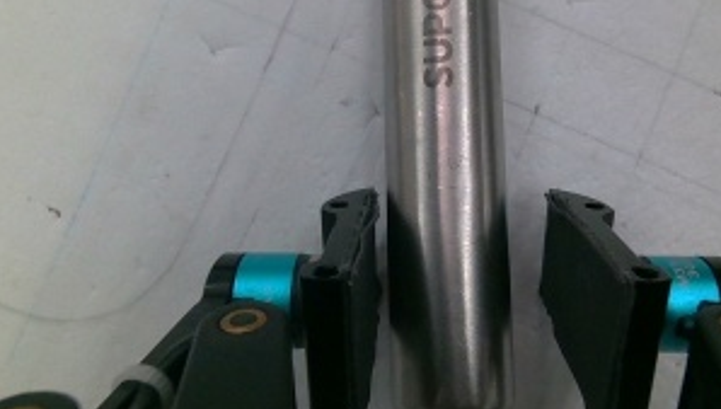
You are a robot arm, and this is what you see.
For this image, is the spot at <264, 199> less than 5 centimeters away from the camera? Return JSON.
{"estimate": false}
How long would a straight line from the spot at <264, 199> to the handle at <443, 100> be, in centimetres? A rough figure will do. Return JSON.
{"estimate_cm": 4}
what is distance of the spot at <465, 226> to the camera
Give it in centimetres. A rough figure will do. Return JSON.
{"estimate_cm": 9}
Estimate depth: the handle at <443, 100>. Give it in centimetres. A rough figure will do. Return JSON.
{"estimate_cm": 9}
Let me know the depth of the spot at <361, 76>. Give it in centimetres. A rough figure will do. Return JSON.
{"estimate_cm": 11}
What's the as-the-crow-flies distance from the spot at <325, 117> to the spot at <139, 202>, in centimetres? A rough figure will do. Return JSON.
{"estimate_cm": 4}
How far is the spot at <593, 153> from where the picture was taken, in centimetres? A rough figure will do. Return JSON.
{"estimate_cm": 11}
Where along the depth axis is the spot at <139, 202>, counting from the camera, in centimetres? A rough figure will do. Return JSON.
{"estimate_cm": 11}
